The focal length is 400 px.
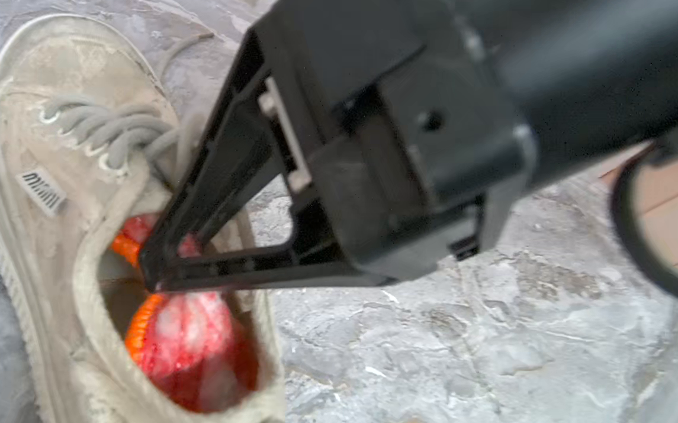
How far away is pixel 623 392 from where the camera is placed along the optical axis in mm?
356

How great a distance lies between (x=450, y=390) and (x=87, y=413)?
0.221m

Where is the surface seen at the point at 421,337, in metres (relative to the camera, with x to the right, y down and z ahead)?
(0.051, 0.078, 0.270)

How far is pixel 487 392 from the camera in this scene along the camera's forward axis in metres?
0.276

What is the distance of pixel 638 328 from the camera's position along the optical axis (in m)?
0.421

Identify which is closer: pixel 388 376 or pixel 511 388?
pixel 388 376

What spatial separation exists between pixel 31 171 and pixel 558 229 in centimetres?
45.0

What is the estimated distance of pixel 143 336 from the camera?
10.3 centimetres

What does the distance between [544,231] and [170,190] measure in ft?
1.274

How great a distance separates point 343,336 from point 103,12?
10.55 inches

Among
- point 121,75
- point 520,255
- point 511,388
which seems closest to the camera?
point 121,75

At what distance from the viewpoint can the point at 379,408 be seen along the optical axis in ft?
0.736

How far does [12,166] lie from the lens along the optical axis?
132 millimetres

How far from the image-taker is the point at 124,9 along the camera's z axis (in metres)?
0.285

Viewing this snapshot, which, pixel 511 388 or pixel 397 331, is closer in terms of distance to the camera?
pixel 397 331

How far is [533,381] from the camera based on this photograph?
30.6 centimetres

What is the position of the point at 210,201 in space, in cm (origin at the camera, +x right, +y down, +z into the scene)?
(-3.6, -0.3, 10.7)
